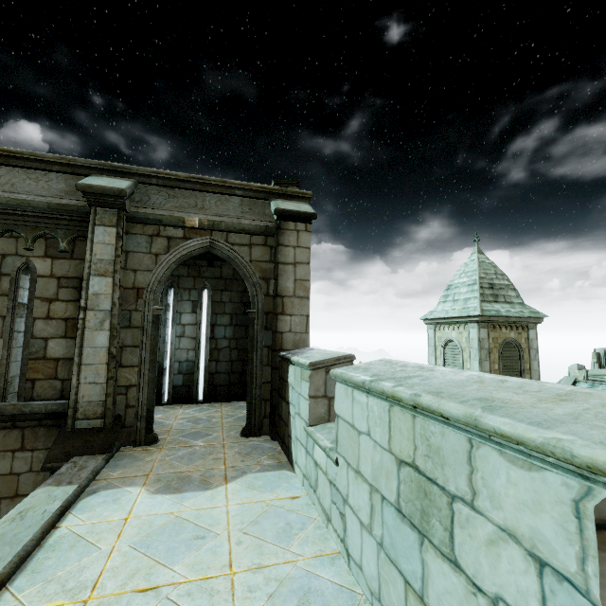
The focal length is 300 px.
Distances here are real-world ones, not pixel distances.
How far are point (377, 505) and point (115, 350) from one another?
503cm

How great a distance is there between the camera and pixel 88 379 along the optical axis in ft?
17.1

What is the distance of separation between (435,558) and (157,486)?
372 cm

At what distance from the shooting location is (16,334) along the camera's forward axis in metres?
5.42

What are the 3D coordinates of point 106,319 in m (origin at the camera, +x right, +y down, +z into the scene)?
(-3.49, 0.29, 5.38)

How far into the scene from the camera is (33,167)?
5504 mm

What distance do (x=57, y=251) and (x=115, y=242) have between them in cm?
117

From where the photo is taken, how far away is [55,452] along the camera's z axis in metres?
4.74

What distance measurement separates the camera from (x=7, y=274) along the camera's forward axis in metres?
5.38

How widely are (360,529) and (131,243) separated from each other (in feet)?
19.1

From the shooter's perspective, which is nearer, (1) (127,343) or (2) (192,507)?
(2) (192,507)

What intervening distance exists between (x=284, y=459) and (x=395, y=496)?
10.9ft

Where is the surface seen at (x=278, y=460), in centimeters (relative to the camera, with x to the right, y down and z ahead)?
(-39, 255, 490)

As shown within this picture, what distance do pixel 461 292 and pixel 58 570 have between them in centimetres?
2392

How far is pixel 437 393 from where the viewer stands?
6.00 ft

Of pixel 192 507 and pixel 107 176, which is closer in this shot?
pixel 192 507

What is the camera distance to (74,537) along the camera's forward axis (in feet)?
9.87

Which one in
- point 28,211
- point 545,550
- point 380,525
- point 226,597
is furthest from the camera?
point 28,211

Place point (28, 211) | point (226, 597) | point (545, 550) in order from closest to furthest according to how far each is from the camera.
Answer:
point (545, 550) → point (226, 597) → point (28, 211)

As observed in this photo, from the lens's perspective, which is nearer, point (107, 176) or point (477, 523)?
point (477, 523)

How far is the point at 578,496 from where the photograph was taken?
3.37 ft

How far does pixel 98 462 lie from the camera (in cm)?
454

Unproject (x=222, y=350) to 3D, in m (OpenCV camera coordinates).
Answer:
(-2.42, 1.45, 9.18)
